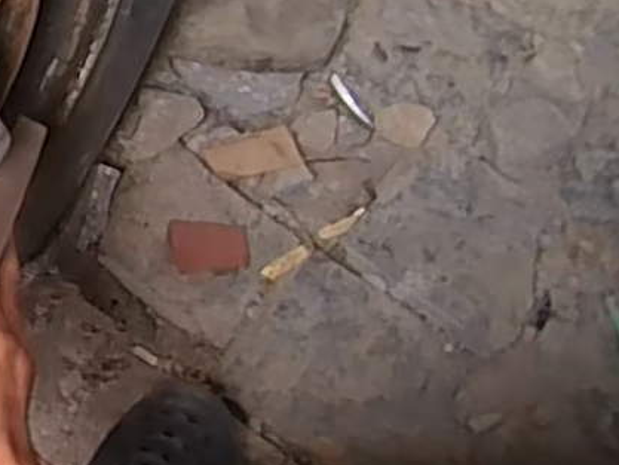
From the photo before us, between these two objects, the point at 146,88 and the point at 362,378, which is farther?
the point at 146,88

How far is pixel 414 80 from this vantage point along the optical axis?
1.045 metres

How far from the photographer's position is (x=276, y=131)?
39.49 inches

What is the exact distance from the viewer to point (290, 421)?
838 millimetres

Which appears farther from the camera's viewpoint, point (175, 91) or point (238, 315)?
point (175, 91)

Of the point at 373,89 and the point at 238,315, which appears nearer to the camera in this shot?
the point at 238,315

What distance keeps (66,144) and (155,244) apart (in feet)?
0.484

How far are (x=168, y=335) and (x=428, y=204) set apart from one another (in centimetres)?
30.6

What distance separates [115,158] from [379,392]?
1.161ft

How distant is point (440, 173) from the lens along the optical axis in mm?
995

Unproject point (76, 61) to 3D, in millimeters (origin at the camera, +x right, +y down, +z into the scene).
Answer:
(-187, -138, 729)

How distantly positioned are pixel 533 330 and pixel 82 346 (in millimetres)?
437

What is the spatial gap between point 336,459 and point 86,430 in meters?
0.223

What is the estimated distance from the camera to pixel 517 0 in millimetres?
1128

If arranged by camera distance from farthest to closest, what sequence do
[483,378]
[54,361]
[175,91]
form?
1. [175,91]
2. [483,378]
3. [54,361]

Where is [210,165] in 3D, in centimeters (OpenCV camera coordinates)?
(-10.2, -6.9, 94.3)

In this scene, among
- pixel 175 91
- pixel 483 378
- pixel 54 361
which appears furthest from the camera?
pixel 175 91

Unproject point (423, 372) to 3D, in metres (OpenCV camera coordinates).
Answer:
(0.106, 0.131, 0.882)

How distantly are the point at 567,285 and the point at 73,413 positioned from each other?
0.496m

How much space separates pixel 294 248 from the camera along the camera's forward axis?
929 millimetres

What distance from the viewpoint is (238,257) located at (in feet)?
2.936

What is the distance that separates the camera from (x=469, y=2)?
1.122 meters

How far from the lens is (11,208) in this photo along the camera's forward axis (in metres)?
0.557
